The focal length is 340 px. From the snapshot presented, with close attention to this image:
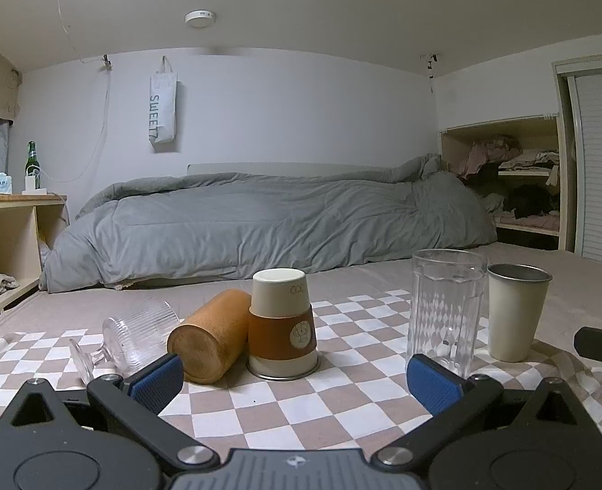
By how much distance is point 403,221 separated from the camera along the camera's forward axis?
131.5 centimetres

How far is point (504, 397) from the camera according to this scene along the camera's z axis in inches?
3.24

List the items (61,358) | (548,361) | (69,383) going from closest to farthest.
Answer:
(69,383) < (548,361) < (61,358)

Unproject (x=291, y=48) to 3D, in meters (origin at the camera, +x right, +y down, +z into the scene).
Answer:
(-0.042, -0.932, 1.414)

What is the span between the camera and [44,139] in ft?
3.637

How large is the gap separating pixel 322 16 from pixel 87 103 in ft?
3.388

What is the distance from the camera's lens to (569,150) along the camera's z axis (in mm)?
1041

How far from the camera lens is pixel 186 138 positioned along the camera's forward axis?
4.388ft

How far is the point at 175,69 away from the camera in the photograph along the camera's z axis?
49.99 inches

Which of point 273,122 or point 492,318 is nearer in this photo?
point 492,318

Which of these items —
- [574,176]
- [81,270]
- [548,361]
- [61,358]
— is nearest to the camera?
[548,361]

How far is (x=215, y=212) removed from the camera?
3.683 feet

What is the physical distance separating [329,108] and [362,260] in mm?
790

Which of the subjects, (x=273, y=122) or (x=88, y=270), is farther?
(x=273, y=122)

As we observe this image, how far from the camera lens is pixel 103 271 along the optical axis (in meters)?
0.906

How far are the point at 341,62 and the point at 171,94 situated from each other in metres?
0.838

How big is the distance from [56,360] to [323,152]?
4.647ft

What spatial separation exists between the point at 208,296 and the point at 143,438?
84.8 cm

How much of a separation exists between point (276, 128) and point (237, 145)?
0.194 m

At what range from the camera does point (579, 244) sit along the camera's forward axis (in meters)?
1.063

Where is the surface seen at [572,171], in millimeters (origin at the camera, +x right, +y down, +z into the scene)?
(1130, -341, 1054)

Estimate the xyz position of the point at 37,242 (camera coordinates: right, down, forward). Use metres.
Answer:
(-0.890, -0.034, 0.897)
